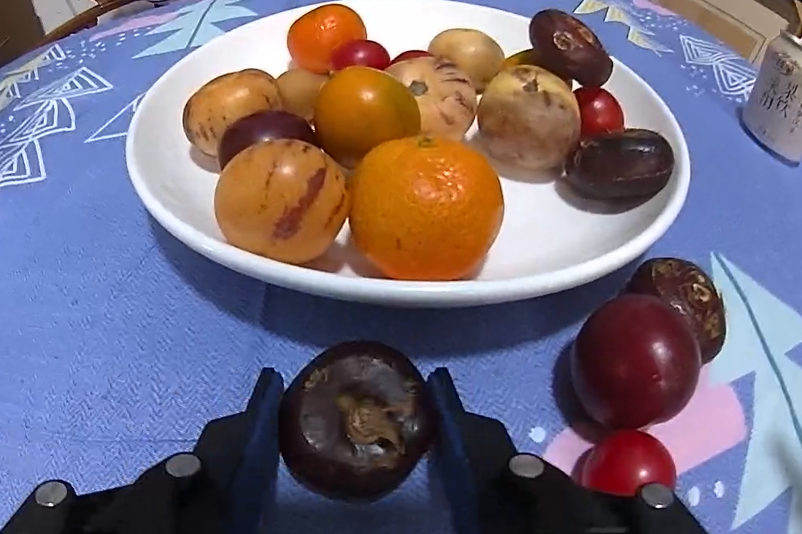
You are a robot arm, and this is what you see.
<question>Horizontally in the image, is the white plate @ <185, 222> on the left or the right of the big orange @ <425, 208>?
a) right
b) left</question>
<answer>b</answer>
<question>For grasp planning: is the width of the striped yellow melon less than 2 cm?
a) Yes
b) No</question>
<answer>b</answer>
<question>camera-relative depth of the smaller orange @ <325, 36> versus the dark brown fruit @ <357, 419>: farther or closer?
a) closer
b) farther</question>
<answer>b</answer>
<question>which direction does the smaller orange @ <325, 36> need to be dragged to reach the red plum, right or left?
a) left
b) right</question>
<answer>b</answer>
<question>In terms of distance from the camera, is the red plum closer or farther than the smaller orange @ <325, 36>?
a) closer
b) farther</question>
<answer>a</answer>
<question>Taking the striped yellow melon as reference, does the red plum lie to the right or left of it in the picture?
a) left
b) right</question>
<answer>b</answer>
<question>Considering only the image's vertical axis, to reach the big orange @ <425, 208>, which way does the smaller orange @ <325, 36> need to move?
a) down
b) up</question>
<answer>a</answer>
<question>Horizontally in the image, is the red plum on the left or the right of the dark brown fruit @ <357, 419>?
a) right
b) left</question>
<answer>a</answer>
